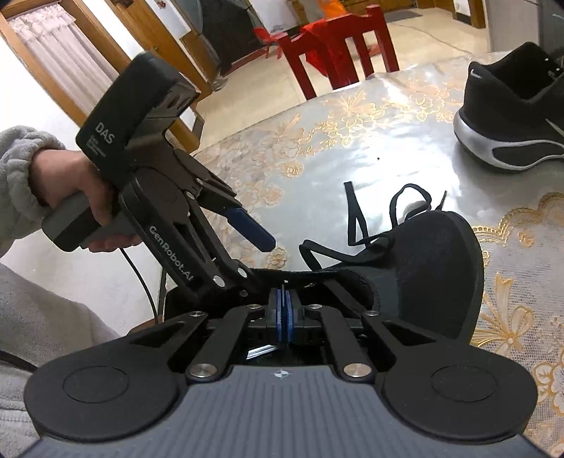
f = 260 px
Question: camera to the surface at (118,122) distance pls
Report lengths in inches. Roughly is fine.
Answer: approximately 5 in

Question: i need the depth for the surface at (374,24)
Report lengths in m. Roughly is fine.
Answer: approximately 0.60 m

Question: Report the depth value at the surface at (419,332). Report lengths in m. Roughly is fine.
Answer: approximately 0.07 m

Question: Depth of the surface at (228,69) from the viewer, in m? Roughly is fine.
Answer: approximately 3.42 m

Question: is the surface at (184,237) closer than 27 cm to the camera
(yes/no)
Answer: yes

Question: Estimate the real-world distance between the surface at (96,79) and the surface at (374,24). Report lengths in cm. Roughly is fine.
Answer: approximately 187 cm

